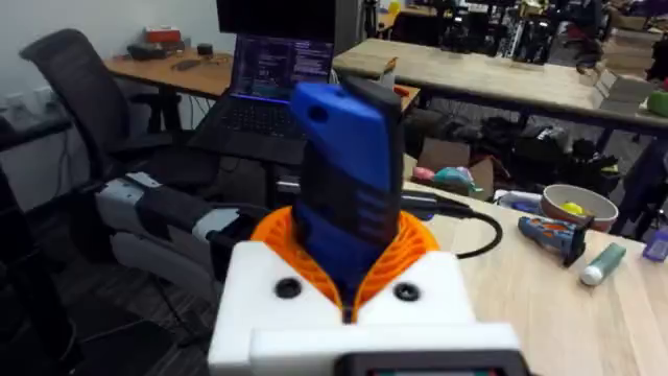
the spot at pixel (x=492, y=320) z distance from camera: 57 cm
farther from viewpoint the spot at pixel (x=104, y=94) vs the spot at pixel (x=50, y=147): the spot at pixel (x=50, y=147)
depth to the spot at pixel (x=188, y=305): 160 cm
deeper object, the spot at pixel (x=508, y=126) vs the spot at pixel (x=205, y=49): the spot at pixel (x=508, y=126)
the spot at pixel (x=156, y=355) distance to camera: 139 cm
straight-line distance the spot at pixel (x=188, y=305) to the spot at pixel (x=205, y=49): 134 cm
